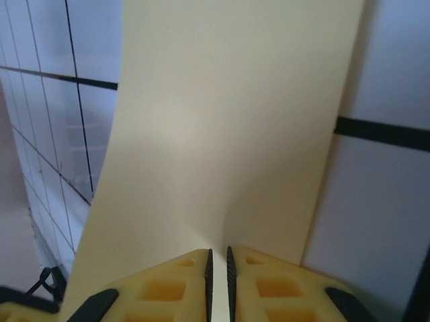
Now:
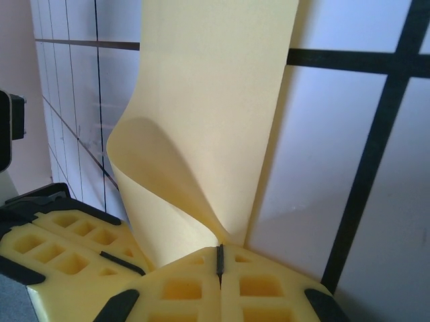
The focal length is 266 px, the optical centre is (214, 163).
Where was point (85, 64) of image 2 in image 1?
[63, 98]
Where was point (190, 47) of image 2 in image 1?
[198, 98]
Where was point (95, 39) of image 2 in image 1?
[73, 74]
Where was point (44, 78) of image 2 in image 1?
[11, 106]
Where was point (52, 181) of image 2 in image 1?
[30, 212]
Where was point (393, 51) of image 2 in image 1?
out of view
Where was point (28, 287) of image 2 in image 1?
out of view
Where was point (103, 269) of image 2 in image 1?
out of view
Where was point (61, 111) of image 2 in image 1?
[36, 143]
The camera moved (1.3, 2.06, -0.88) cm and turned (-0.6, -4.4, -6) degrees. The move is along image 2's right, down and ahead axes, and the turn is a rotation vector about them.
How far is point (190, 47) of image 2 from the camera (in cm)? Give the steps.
Match in image 1: (198, 98)
Lens distortion: small
Corrected for the turn = (198, 98) rotated by (0.6, 4.4, 6) degrees = (225, 95)
Disparity in y = 95 - 47 = 48 px
Pixels from centre = 95 - 163 = -68 px
Depth = (focal length · move down - pixels from centre · move ahead) / disparity = (266 · 2.06 - (-68) · (-0.88)) / 48 = (547.96 - 59.84) / 48 = 488.12 / 48 = 10.2 cm
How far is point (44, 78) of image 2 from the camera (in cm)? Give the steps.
Match in image 1: (11, 106)
Lens distortion: small
Corrected for the turn = (11, 106) rotated by (0.6, 4.4, 6) degrees = (48, 87)
Disparity in y = 87 - 78 = 9 px, too small to triangulate
Depth by eye ≈ 46.6 cm
